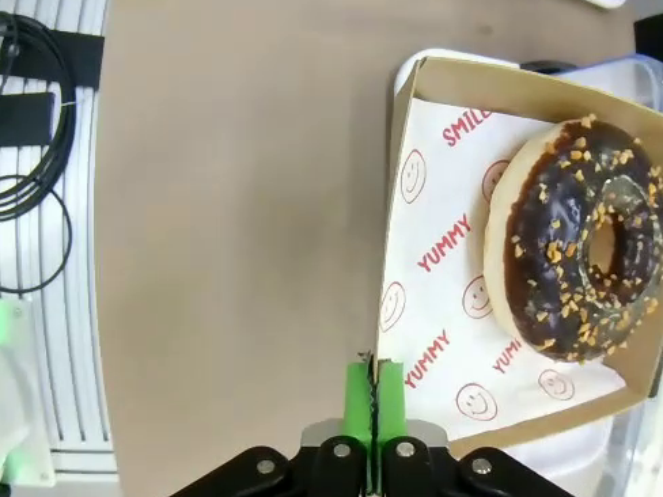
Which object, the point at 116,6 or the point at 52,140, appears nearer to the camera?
the point at 116,6

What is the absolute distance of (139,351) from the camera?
1.288ft

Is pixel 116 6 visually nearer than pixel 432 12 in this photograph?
Yes

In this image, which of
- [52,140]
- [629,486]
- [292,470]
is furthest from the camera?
[52,140]

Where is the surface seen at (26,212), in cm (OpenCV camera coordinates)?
(-34.2, -4.1, 47.8)

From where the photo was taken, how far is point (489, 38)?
1.481 ft

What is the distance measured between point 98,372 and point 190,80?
344mm

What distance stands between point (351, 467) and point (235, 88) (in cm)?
36.0

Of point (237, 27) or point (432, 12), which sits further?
point (432, 12)

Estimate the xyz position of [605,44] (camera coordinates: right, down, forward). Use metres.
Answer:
(0.326, -0.250, 0.494)

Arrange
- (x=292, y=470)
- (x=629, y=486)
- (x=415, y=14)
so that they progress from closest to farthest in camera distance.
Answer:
1. (x=292, y=470)
2. (x=629, y=486)
3. (x=415, y=14)

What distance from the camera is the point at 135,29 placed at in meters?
0.366

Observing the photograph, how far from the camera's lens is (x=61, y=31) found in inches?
18.25

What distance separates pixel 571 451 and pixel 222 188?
503 millimetres

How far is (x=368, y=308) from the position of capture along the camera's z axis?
17.45 inches

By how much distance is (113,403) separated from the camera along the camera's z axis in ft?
1.276

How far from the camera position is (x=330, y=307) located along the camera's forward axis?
0.433 meters

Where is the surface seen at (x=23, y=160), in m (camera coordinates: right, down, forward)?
(-0.344, -0.098, 0.469)

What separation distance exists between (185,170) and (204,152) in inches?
0.84

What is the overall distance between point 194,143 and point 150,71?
74 millimetres

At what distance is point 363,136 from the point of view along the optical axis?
42.7 centimetres

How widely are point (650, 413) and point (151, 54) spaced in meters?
0.496

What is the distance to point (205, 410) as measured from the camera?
1.350 ft
